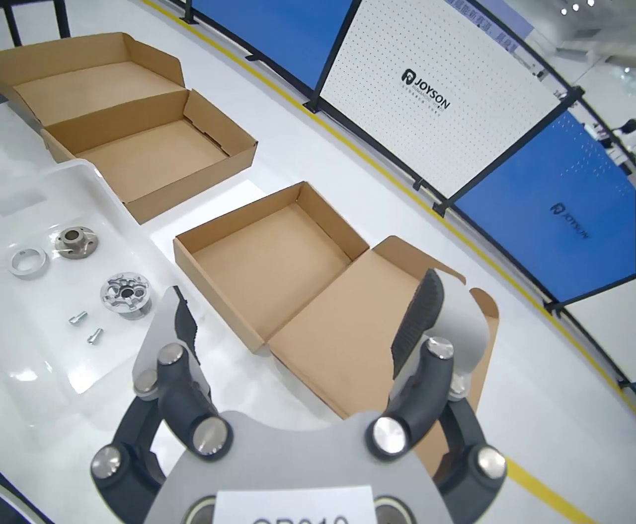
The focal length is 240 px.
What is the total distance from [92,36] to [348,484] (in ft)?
2.788

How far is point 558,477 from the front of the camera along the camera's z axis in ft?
3.747

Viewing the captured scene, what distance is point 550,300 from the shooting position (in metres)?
1.939

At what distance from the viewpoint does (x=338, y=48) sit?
1548 mm

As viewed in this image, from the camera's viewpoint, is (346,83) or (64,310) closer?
(64,310)

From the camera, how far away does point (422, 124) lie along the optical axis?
1638mm

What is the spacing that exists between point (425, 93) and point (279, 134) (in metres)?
1.001

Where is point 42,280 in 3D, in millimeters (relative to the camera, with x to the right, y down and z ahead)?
(-370, 23, 316)

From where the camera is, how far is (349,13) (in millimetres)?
1384

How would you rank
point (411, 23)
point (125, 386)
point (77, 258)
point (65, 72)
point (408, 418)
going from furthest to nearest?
point (411, 23) > point (65, 72) > point (77, 258) > point (125, 386) > point (408, 418)

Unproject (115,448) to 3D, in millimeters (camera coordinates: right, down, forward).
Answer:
(-55, 53, 65)

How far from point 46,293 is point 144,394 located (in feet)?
1.263

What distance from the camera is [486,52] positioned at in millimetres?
1241

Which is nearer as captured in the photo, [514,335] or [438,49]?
[438,49]

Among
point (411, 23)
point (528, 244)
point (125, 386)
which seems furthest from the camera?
point (528, 244)

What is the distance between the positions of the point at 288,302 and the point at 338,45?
6.225ft

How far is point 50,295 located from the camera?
1.025 ft

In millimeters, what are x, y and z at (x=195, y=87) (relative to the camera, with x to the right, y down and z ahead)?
(-709, -1080, 1418)

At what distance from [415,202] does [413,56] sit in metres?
0.950

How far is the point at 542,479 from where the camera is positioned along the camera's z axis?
1.100 m

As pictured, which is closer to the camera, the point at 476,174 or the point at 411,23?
the point at 411,23

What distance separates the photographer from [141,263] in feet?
1.235

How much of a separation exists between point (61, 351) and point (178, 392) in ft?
1.195
